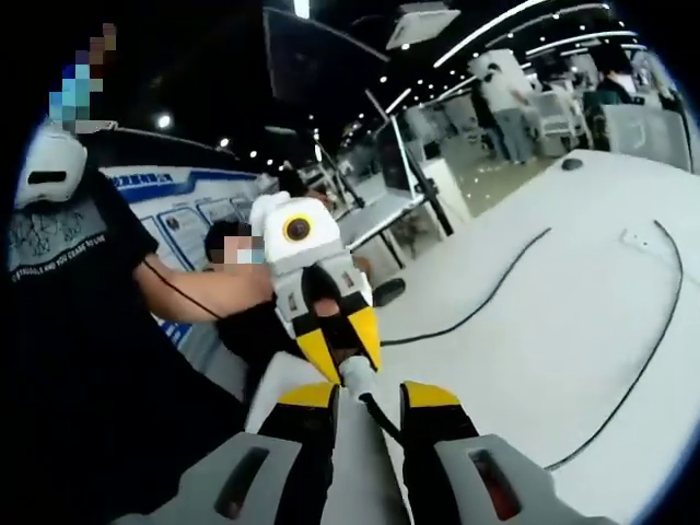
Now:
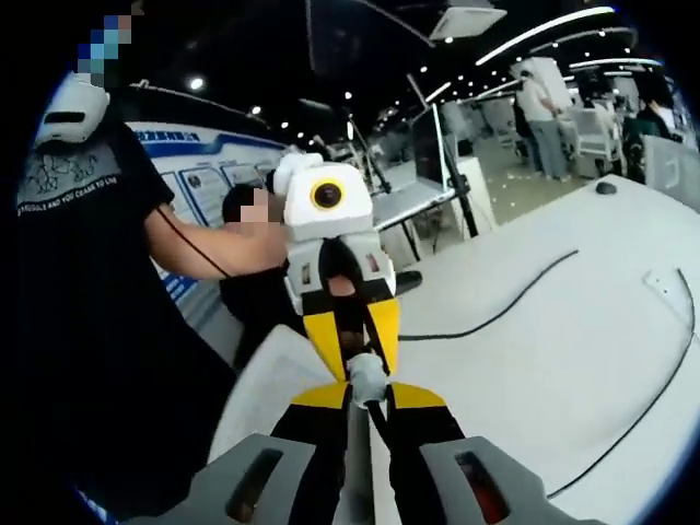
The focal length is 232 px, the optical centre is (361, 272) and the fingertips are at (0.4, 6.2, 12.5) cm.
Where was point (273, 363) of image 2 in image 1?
[278, 387]
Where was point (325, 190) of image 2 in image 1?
[296, 225]
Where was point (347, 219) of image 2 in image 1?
[319, 246]
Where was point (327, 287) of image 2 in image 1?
[313, 309]
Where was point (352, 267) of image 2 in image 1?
[331, 287]
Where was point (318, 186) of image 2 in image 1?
[289, 222]
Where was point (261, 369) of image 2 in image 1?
[267, 393]
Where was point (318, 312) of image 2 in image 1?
[308, 331]
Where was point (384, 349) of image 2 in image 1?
[368, 350]
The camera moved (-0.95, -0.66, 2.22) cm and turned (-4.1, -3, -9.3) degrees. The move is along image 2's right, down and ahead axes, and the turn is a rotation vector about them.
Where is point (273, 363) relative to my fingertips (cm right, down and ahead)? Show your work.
In image 1: (278, 387)
Lens distortion: too large to triangulate
Estimated depth ≈ 31.7 cm
Right of the camera ≈ -13.3 cm
Down from the camera ≈ 14.0 cm
Offset = (right, down, depth) - fingertips = (-13.3, 14.0, 31.7) - (0.4, 6.2, 12.5) = (-13.7, 7.8, 19.2) cm
Between the fingers? no
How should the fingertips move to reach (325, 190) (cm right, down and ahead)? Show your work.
In image 1: (296, 225)
Lens distortion: small
Without the rotation = (296, 225) rotated by (4.1, 3, 9.3) degrees = (318, 199)
Parallax in y = 199 - 190 = 9 px, too small to triangulate
Estimated depth ≈ 17.3 cm
Right of the camera ≈ -2.8 cm
Down from the camera ≈ -6.4 cm
Offset = (right, down, depth) - fingertips = (-2.8, -6.4, 17.3) - (0.4, 6.2, 12.5) = (-3.2, -12.6, 4.8) cm
Between the fingers? no
